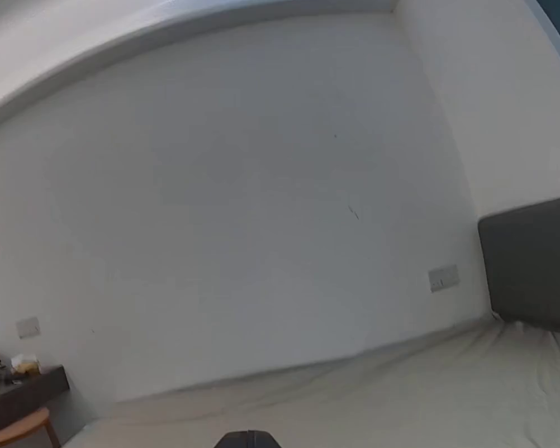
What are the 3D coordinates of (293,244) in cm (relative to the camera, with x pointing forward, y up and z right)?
(143.7, -9.1, 6.2)

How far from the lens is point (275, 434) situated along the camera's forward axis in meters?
0.763

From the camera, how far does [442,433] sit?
0.580 meters

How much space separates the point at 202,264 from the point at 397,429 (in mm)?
1055

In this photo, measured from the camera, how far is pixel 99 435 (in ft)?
2.893

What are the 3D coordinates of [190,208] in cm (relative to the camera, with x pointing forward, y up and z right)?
(144.7, 8.0, -41.3)

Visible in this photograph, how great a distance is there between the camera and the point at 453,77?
142.5 cm

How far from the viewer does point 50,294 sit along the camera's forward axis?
4.423 ft

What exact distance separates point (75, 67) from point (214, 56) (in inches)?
31.13

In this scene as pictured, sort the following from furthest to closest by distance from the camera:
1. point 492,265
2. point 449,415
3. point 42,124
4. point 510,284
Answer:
point 42,124 > point 492,265 > point 510,284 > point 449,415

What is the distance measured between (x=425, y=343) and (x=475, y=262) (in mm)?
544

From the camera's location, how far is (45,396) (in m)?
1.061

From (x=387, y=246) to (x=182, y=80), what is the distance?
4.370 feet

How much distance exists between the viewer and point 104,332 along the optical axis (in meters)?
1.332

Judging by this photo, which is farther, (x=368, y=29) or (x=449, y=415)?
(x=368, y=29)

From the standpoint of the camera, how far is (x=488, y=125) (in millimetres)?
1279

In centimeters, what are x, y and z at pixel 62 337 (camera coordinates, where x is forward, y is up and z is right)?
(131.4, -54.2, -113.8)

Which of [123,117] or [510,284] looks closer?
[510,284]

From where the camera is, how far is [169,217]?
4.713 ft

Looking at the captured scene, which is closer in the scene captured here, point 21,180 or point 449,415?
point 449,415

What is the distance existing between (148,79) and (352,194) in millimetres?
1230

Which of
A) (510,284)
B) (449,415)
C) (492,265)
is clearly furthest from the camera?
(492,265)

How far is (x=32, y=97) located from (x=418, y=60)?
2.279 m
